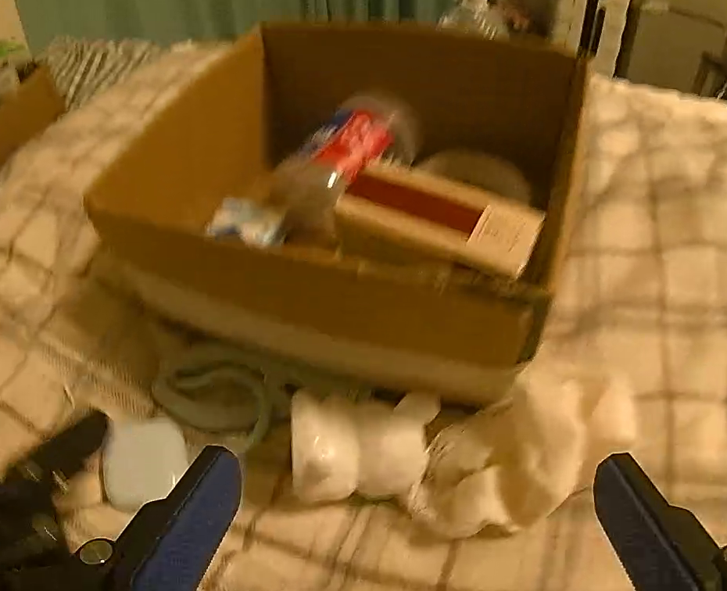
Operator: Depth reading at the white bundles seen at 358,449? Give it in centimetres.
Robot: 19.8 cm.
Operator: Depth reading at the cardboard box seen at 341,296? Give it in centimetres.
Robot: 17.6 cm.
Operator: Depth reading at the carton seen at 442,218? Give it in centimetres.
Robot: 17.0 cm.
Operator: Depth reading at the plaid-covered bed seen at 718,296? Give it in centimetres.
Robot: 22.2 cm.
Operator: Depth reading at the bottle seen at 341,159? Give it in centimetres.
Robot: 26.7 cm.
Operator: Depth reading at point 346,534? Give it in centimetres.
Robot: 20.0 cm.
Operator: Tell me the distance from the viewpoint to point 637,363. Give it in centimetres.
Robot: 21.6 cm.
